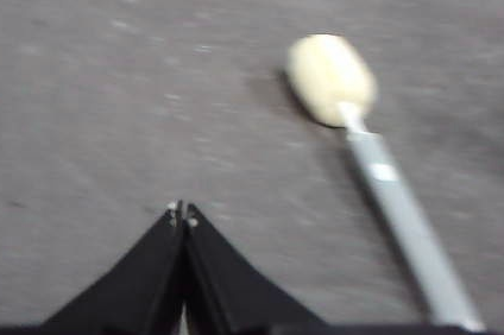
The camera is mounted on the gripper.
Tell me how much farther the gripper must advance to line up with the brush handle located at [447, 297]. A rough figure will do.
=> 11 centimetres
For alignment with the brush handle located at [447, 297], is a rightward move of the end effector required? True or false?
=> True
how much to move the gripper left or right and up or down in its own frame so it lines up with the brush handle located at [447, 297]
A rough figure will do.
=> Right by 13 centimetres; down by 11 centimetres
